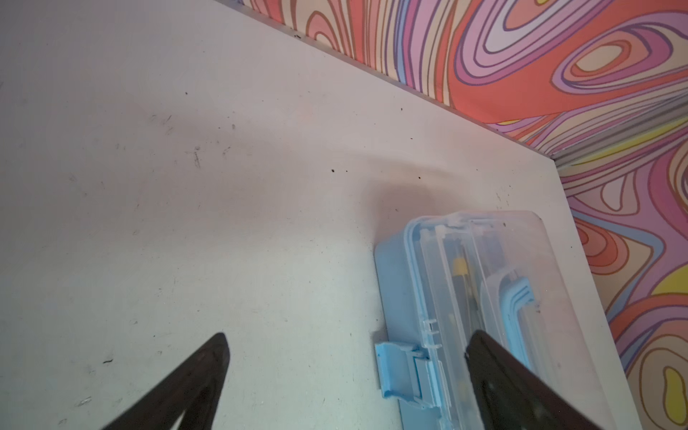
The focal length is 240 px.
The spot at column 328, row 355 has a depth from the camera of 0.238 m.
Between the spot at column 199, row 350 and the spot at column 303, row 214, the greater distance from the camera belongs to the spot at column 303, row 214.
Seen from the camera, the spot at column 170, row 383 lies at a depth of 0.070 m.
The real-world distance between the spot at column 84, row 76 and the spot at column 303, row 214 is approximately 0.227 m.
